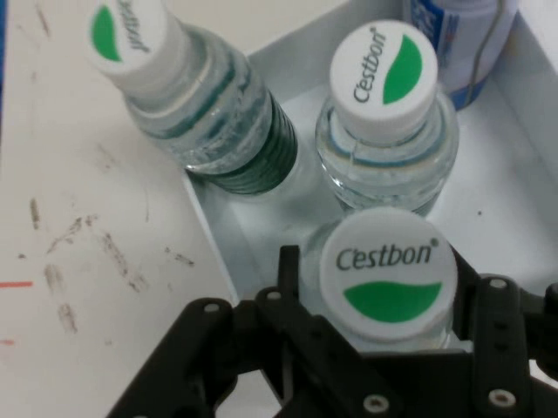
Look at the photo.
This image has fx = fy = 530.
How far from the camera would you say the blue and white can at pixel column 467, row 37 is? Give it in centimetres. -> 24.5cm
